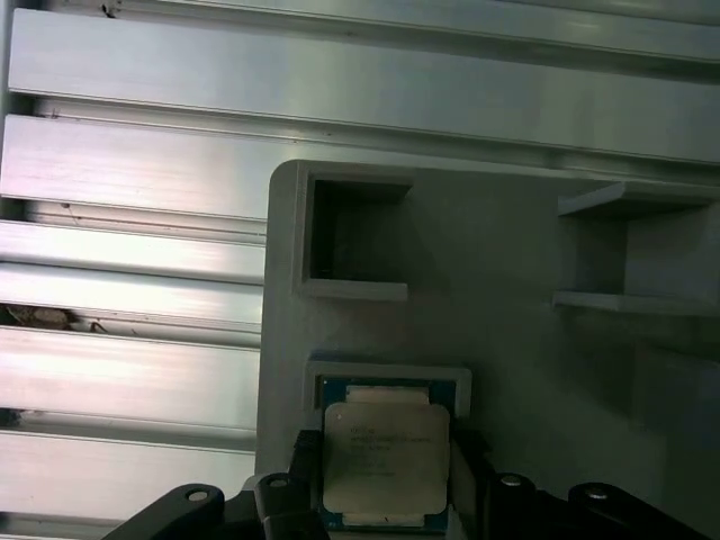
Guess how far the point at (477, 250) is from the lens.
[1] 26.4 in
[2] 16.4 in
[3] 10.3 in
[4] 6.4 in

4

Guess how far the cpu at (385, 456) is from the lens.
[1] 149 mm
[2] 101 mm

1

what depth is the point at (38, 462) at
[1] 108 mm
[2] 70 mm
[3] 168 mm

3

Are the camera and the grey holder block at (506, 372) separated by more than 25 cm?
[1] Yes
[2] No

2

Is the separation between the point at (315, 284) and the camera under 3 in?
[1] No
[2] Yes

1

